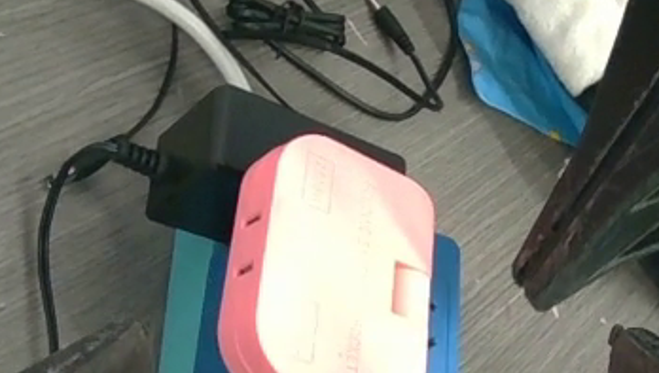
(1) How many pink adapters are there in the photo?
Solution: There is one pink adapter.
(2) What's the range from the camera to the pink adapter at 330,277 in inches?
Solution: 7.7
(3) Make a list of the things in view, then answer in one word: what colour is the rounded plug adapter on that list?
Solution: Pink
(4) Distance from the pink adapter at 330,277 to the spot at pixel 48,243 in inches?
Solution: 4.9
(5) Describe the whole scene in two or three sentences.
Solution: A rounded plug adapter and a black power brick sit together on a blue and teal block, above a grey surface with a wood-like grain. Black cables and a thicker pale cable run across the top and left. A blue and white item lies in the upper right corner, and dark, worn-looking parts show at the right and bottom edges.
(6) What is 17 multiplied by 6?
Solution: 17 multiplied by 6 is 102.
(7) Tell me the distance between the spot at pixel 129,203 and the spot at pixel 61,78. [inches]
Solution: 2.0
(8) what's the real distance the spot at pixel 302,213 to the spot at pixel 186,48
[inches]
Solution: 6.3
